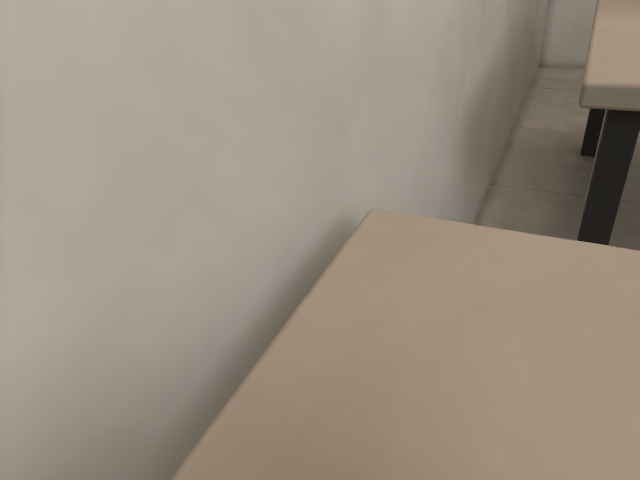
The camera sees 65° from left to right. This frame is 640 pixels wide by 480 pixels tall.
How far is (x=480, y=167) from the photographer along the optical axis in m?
1.66

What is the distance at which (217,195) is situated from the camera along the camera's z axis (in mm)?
403

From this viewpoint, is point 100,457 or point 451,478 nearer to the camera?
point 451,478

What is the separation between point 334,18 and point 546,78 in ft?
9.25

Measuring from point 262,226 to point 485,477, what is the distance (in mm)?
280

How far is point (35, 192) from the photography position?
0.861ft

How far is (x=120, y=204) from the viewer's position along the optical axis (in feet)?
1.03

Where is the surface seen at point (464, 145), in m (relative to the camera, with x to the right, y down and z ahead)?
(0.386, -0.252, 1.330)

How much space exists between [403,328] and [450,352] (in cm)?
4.4

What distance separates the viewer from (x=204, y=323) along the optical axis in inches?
16.44

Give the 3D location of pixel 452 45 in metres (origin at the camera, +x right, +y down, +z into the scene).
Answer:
(0.271, -0.398, 1.020)

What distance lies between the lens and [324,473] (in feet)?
1.03

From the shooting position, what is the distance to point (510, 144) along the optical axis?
2.23m

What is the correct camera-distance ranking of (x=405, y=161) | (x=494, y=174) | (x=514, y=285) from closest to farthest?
1. (x=514, y=285)
2. (x=405, y=161)
3. (x=494, y=174)

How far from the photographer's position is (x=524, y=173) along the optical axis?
1997 mm

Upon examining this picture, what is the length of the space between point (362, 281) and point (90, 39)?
11.63 inches

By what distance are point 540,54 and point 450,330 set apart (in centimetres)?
318.0

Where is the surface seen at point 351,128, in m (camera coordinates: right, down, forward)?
(0.040, -0.140, 0.625)

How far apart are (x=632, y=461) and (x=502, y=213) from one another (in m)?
1.55

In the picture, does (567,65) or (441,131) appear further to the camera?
(567,65)

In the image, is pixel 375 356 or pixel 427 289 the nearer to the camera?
pixel 375 356

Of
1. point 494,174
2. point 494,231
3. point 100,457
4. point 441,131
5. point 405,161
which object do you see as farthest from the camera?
point 494,174

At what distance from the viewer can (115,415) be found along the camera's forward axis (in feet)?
1.13
